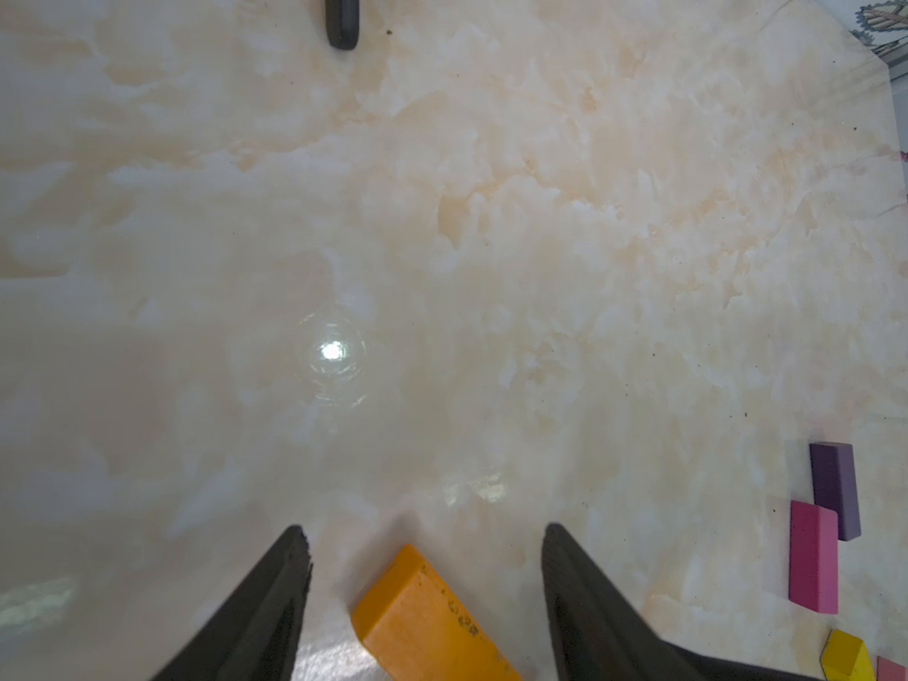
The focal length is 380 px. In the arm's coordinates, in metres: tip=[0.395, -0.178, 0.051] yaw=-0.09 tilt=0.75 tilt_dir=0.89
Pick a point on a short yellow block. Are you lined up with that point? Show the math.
Short yellow block: pixel (846, 658)
Where the gripper would land if lowered straight down: (373, 505)
Offset right in the image ≈ 0.339 m
Offset up in the image ≈ -0.135 m
Image right, in the arm's axes = (cos(yaw), sin(yaw)) = (cos(-0.09), sin(-0.09)) = (0.996, -0.090)
Image up, in the arm's axes = (-sin(yaw), cos(yaw)) = (0.090, 0.996)
Move = offset right × image right + offset up × image up = 0.339 × (0.996, -0.090) + (-0.135) × (0.090, 0.996) = (0.325, -0.165) m
New position = tip + move = (0.395, -0.178) + (0.325, -0.165) = (0.720, -0.343) m
Length of the move = √(0.325² + (-0.165)²) = 0.364 m
Lined up (within 0.02 m)? 0.364 ≥ 0.02, so no
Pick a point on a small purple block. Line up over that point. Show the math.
Small purple block: pixel (831, 455)
Where the gripper would land if lowered straight down: (373, 505)
Offset right in the image ≈ 0.339 m
Offset up in the image ≈ -0.009 m, after correcting for the viewing angle (in raw pixels, the point is above the landing spot)
Image right, in the arm's axes = (cos(yaw), sin(yaw)) = (cos(-0.09), sin(-0.09)) = (0.996, -0.090)
Image up, in the arm's axes = (-sin(yaw), cos(yaw)) = (0.090, 0.996)
Move = offset right × image right + offset up × image up = 0.339 × (0.996, -0.090) + (-0.009) × (0.090, 0.996) = (0.337, -0.039) m
New position = tip + move = (0.395, -0.178) + (0.337, -0.039) = (0.732, -0.217) m
Length of the move = √(0.337² + (-0.039)²) = 0.339 m
Lined up already (within 0.02 m)? 0.339 ≥ 0.02, so no
